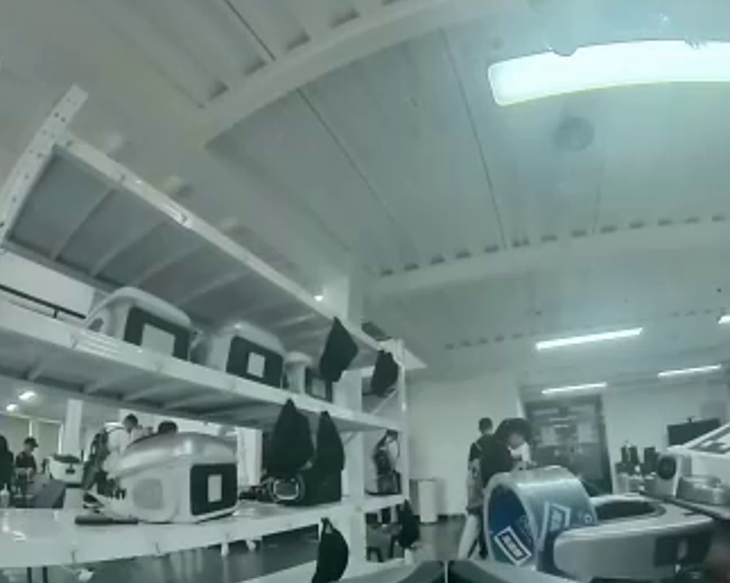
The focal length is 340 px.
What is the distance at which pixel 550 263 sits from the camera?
2637 millimetres

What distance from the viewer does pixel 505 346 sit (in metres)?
4.469

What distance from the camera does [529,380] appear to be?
5.034m

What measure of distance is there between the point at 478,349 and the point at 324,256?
2882 mm

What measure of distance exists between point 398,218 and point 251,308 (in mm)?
1426

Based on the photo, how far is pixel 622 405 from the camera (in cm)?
493.5

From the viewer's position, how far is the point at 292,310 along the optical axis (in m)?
1.530

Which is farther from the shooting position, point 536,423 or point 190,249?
point 536,423

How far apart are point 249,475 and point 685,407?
24.973 feet

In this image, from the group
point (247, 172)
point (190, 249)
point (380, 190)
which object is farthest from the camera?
point (380, 190)

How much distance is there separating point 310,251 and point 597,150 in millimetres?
1992

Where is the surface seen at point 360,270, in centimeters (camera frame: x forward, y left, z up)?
(304.8, 4.0, 18.6)

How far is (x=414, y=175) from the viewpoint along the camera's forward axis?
7.366 feet

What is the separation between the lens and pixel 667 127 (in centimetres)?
156.7

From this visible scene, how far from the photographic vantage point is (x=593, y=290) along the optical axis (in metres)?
3.161

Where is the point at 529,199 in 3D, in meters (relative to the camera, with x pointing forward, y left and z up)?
(2.309, -1.123, 0.701)

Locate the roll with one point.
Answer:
(534,518)

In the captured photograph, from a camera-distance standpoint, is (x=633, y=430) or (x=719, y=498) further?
(x=633, y=430)
